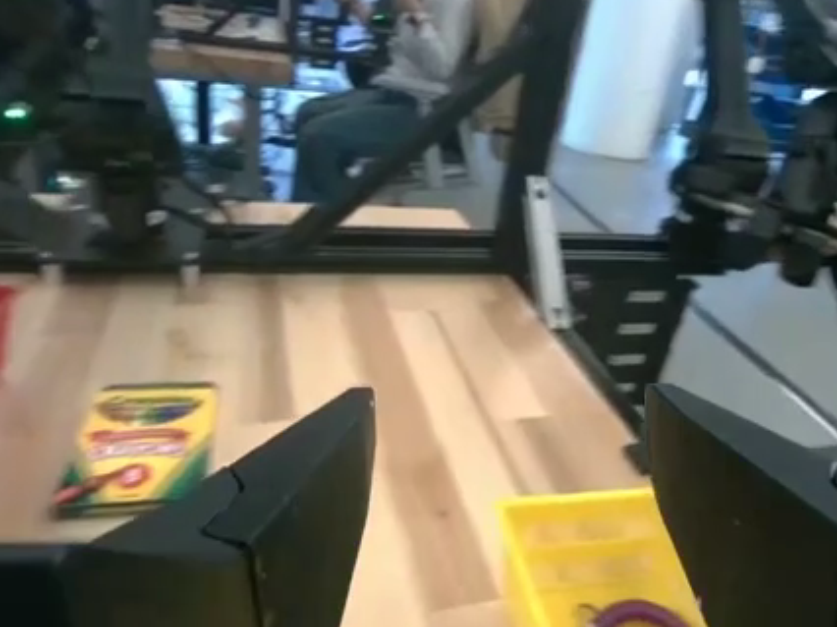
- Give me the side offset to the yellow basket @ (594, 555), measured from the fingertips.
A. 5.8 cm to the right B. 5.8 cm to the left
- A. 5.8 cm to the right
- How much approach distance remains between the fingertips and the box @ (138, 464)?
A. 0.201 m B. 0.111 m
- A. 0.201 m
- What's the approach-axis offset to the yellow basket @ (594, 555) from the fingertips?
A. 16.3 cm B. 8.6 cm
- A. 16.3 cm
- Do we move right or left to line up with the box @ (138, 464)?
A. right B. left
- B. left
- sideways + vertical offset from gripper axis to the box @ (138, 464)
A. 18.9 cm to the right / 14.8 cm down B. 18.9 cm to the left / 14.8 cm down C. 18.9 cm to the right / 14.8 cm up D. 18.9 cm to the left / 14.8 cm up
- B. 18.9 cm to the left / 14.8 cm down
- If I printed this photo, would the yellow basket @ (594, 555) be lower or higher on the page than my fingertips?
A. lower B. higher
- A. lower
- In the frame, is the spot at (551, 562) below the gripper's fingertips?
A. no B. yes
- B. yes
